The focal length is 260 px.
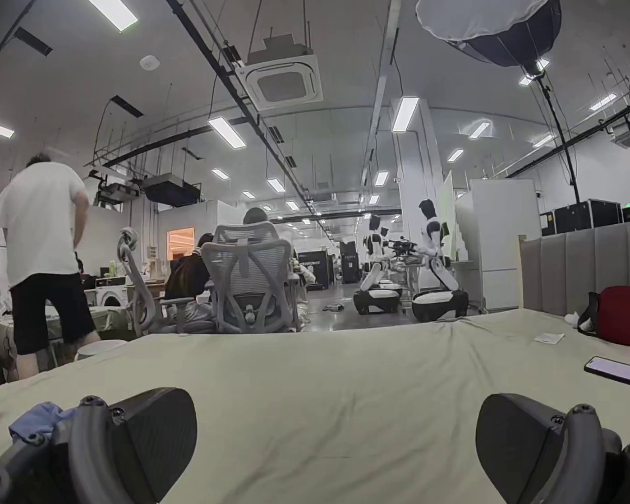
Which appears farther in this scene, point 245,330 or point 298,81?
point 298,81

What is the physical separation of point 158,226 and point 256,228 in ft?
22.944

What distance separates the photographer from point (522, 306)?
0.986 metres

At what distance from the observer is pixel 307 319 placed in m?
3.806

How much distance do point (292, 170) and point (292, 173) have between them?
15.2cm

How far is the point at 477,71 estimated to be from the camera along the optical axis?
399.6 centimetres

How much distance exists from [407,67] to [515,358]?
231.72 inches

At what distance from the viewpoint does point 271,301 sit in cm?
151.3

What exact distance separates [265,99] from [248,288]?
3.066m

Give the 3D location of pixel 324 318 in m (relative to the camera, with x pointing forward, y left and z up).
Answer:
(3.763, -0.142, -1.001)

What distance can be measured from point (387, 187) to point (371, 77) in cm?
329.1

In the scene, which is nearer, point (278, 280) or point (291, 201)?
point (278, 280)

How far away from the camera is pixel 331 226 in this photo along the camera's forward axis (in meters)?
7.613

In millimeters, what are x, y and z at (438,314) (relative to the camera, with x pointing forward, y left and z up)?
(2742, -1453, -732)

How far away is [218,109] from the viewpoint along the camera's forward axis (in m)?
4.979

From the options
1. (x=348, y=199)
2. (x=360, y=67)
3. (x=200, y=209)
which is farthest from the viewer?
(x=348, y=199)

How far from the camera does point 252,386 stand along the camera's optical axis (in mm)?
566

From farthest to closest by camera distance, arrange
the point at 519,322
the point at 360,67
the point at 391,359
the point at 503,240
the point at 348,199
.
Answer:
1. the point at 348,199
2. the point at 360,67
3. the point at 503,240
4. the point at 519,322
5. the point at 391,359

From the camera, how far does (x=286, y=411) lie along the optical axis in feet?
1.436

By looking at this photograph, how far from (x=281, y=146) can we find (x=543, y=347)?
24.824 ft

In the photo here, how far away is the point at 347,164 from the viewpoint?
24.949 ft

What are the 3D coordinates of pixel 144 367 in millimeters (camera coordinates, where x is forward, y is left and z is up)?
(687, 580, -368)

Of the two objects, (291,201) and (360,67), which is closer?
(360,67)
